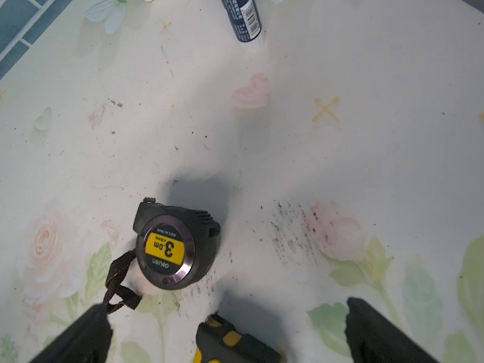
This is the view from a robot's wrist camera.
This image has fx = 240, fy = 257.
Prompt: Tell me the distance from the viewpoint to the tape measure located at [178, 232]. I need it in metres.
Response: The tape measure located at [178, 232] sits about 0.179 metres away.

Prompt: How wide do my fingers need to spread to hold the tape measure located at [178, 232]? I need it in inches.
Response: 2.5 inches or so.

